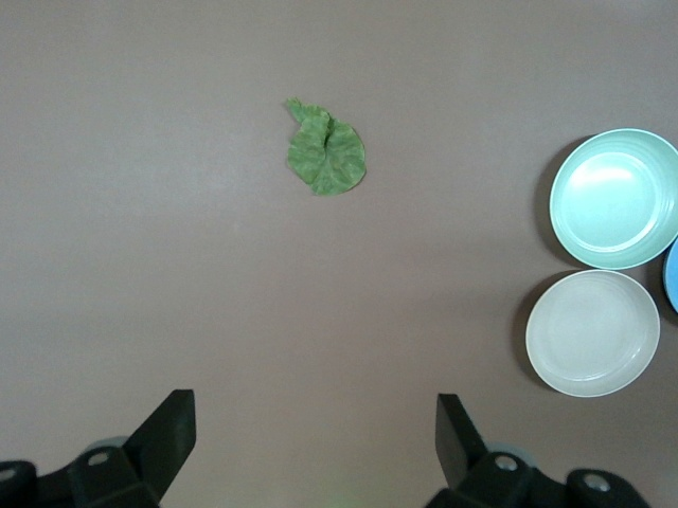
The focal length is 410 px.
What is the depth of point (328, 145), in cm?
58.9
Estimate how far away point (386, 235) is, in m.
0.613
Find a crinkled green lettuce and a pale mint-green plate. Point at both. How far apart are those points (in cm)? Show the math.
Crinkled green lettuce: at (325, 153), depth ~ 58.9 cm
Pale mint-green plate: at (616, 185), depth ~ 59.0 cm
Offset in the image plane ~ 42.3 cm
Depth offset = 59.0 - 58.9 = 0.1 cm
Straight-line distance = sqrt(offset in the image plane**2 + depth offset**2) = sqrt(42.3**2 + 0.1**2) = 42.3 cm
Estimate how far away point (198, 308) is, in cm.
63.3
